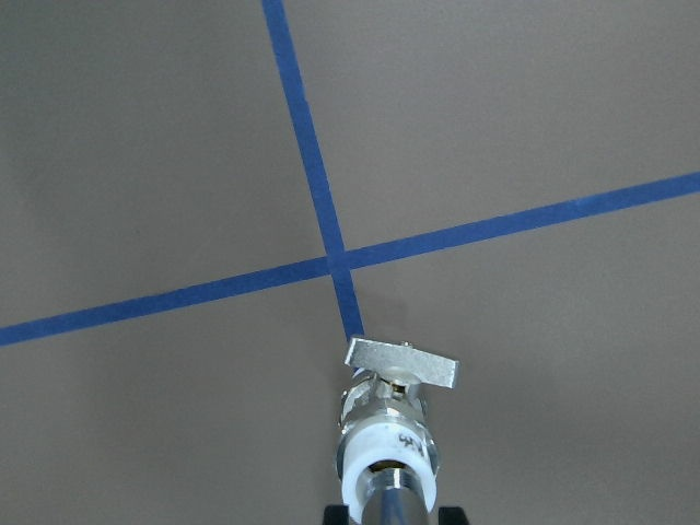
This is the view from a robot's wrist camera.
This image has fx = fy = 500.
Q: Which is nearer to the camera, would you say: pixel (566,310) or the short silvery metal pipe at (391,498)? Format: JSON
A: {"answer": "short silvery metal pipe at (391,498)"}
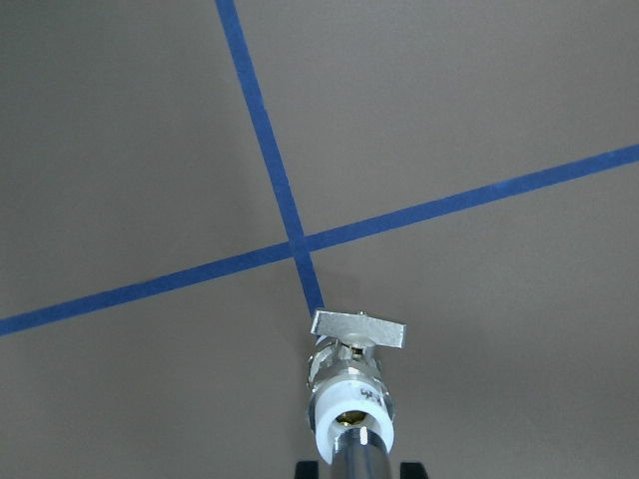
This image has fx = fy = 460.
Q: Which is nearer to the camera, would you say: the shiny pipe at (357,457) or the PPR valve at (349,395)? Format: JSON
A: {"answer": "shiny pipe"}
